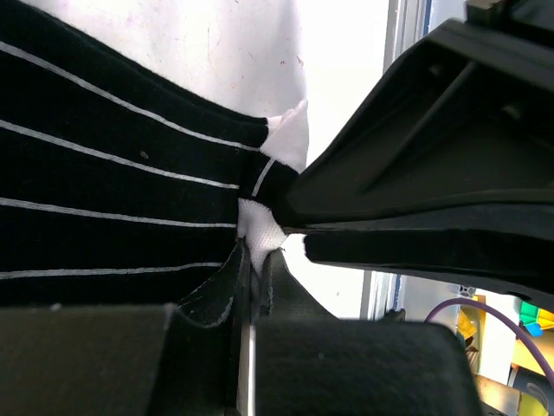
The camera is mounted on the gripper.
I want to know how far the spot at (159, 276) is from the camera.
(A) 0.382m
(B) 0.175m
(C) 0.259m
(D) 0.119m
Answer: D
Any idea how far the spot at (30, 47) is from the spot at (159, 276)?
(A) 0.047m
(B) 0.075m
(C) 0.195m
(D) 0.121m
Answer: B
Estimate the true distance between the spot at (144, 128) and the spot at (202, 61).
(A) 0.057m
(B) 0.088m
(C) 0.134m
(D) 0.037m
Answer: D
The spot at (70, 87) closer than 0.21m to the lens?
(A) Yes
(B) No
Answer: A
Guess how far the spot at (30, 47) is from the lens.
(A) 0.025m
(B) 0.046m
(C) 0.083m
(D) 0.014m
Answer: C
